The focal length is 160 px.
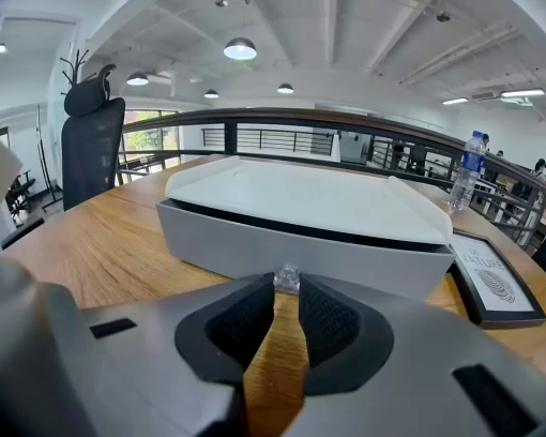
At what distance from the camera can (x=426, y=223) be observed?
110 mm

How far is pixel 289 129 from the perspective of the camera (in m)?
5.26

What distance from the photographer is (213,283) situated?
5.81 inches

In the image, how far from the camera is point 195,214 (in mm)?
124

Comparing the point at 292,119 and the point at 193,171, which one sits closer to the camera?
the point at 193,171

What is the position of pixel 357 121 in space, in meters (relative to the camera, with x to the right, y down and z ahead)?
(0.352, -0.405, 0.551)

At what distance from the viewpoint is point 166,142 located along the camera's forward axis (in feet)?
16.87

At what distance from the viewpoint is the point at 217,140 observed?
6.06 metres

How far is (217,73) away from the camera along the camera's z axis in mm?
4261

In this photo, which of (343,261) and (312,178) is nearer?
(343,261)

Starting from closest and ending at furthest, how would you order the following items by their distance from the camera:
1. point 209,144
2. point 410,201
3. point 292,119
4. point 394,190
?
point 410,201 < point 394,190 < point 292,119 < point 209,144

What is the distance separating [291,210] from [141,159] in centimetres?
601.7

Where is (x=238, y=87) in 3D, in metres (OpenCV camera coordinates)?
(-1.402, -4.749, 4.786)

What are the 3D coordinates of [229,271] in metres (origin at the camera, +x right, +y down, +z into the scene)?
(-0.038, 0.047, 0.140)

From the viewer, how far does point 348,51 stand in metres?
2.81

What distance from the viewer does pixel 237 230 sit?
119mm

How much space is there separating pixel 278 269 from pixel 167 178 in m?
0.40

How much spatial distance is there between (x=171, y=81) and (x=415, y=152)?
22.031 ft

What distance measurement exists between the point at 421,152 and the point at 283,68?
15.999ft

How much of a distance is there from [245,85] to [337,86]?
3.26 meters

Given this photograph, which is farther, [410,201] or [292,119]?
[292,119]

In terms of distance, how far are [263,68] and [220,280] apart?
645.0 cm

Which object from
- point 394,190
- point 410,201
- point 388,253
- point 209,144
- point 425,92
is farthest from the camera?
point 209,144
